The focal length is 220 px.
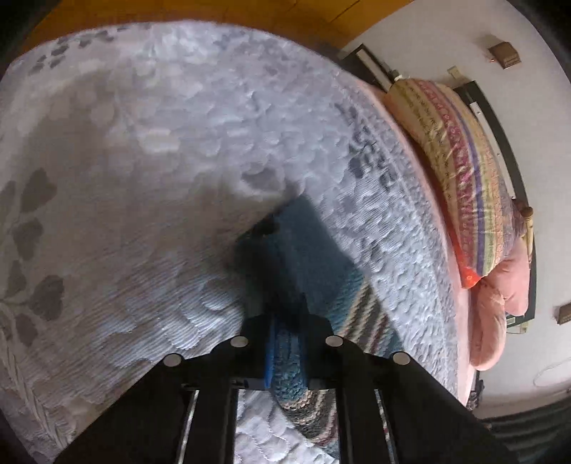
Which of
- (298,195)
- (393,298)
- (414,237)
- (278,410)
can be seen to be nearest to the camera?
(278,410)

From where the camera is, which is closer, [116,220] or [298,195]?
[116,220]

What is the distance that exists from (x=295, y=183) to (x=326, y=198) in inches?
1.24

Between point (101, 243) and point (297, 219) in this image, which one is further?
point (297, 219)

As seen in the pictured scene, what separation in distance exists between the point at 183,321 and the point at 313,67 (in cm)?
37.9

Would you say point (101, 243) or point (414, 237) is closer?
point (101, 243)

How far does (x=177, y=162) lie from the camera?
10.8 cm

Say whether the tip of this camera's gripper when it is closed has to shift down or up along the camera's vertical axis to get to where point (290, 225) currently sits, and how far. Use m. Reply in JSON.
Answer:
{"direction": "up", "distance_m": 0.045}

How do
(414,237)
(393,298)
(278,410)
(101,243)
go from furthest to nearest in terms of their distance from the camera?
1. (414,237)
2. (393,298)
3. (278,410)
4. (101,243)

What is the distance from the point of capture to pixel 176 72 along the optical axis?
4.65 inches

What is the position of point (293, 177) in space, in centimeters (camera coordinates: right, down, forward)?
(0.6, -4.9, 16.0)

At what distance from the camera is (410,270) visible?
0.830 feet

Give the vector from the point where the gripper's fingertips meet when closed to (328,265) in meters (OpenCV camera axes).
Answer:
(0.029, -0.020, 0.016)

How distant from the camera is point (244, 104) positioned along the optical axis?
0.152m

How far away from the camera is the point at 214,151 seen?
12.5cm

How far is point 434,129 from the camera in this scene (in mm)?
403

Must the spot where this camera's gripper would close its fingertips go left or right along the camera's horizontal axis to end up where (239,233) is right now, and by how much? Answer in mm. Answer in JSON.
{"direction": "left", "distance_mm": 25}

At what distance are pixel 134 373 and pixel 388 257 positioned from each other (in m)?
0.240

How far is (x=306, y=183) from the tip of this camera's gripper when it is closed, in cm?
9.0

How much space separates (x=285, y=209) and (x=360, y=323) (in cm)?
10.5

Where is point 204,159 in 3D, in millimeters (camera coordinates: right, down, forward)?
(-48, -51, 119)

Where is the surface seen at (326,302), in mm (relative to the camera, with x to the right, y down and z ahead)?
(27, 39, 138)

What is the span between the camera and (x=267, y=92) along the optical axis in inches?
6.85

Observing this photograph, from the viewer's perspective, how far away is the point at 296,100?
19.7cm

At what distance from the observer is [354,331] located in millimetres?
150

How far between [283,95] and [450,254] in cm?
57.0

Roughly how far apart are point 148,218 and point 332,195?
14.4cm
